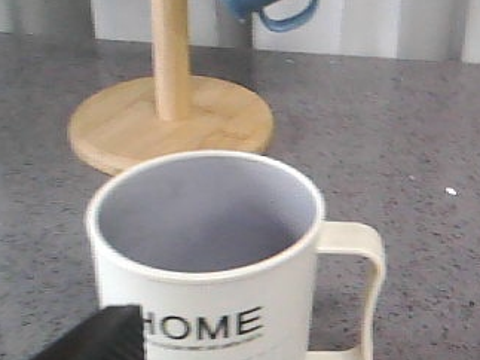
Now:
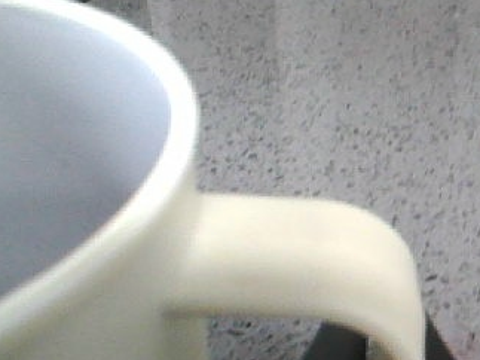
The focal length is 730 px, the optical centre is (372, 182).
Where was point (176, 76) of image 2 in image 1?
out of view
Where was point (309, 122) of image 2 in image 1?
out of view
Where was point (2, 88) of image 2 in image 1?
out of view
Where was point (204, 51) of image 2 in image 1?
out of view
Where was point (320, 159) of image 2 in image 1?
out of view
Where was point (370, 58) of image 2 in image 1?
out of view
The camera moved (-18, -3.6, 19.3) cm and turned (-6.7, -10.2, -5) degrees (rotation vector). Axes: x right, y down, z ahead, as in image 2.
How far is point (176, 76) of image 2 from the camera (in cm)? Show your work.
Match in image 1: out of view, so can't triangulate
Estimated depth: about 8.4 cm
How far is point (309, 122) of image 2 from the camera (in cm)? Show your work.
Match in image 1: out of view, so can't triangulate
Estimated depth: about 24.9 cm
